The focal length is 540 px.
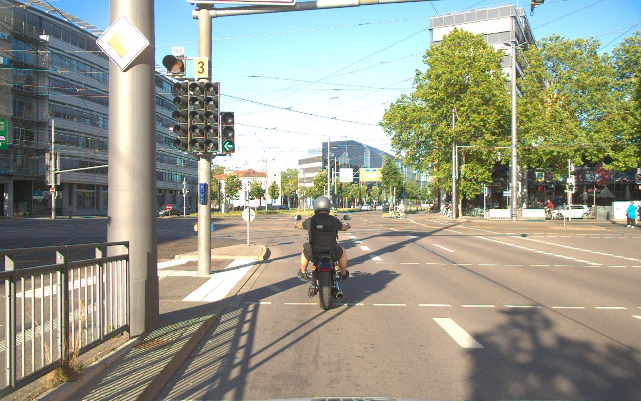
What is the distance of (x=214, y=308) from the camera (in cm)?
760

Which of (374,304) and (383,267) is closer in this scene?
(374,304)

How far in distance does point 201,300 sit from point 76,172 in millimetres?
72805

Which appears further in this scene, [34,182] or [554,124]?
[34,182]

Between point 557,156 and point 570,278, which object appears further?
point 557,156

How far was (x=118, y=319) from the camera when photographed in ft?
17.7

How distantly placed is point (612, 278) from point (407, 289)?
506 centimetres

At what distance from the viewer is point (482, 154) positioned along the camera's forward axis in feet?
204

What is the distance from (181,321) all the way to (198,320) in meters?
0.20

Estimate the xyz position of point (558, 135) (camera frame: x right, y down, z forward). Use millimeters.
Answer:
(24689, -6227, 57193)

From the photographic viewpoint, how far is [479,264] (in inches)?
551

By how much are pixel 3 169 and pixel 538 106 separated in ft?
204

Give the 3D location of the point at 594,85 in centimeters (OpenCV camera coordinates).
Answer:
(2872, -1137, 5758)

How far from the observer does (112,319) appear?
519 cm

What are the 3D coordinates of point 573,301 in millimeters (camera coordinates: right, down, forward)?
(4033, 1621, 8790)

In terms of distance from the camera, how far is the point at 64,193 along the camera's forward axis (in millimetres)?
73519

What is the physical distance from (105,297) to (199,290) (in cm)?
428

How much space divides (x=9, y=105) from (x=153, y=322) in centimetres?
7014

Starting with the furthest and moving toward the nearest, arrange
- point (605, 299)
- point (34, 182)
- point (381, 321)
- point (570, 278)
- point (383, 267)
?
point (34, 182)
point (383, 267)
point (570, 278)
point (605, 299)
point (381, 321)

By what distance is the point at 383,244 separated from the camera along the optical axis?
767 inches

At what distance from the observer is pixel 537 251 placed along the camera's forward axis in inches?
700

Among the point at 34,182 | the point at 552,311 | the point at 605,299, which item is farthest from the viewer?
the point at 34,182

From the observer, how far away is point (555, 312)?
25.9 ft
